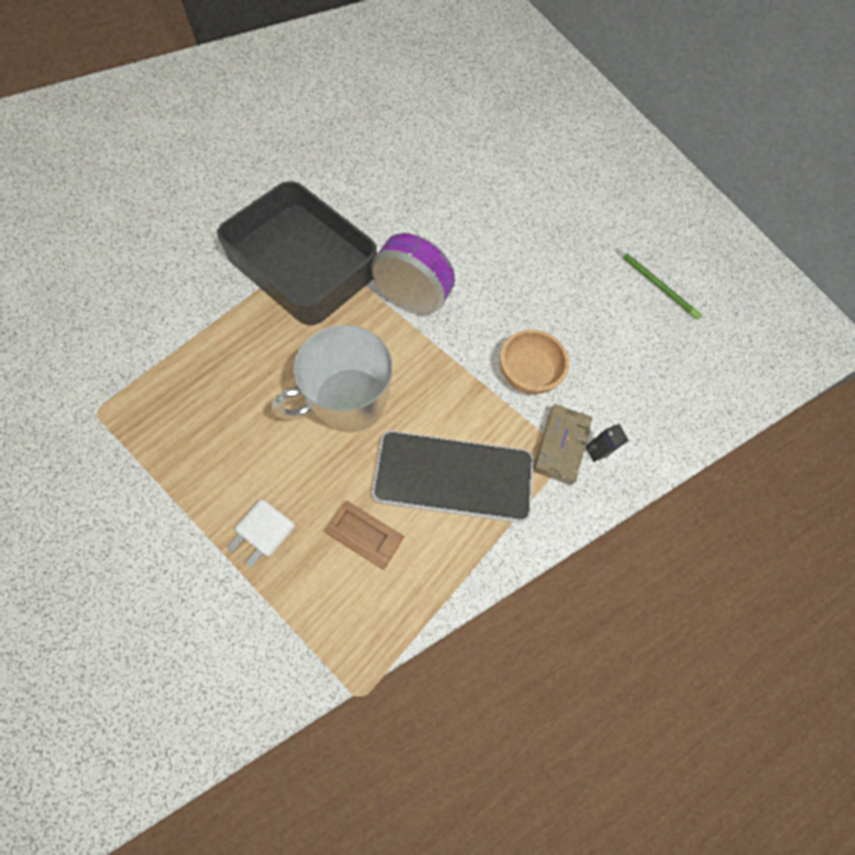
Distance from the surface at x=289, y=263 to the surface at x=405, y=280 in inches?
roughly 6.0 inches

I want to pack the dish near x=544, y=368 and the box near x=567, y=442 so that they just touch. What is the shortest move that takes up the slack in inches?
roughly 0.5 inches

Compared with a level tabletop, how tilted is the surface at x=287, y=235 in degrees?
roughly 0°

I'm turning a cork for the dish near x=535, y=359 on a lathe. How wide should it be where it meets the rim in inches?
roughly 2.5 inches

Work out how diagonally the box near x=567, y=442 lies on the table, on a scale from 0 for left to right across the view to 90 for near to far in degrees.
roughly 70°

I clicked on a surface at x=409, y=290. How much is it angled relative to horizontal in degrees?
roughly 90°

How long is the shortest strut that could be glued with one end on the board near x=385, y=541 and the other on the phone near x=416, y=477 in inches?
roughly 0.6 inches

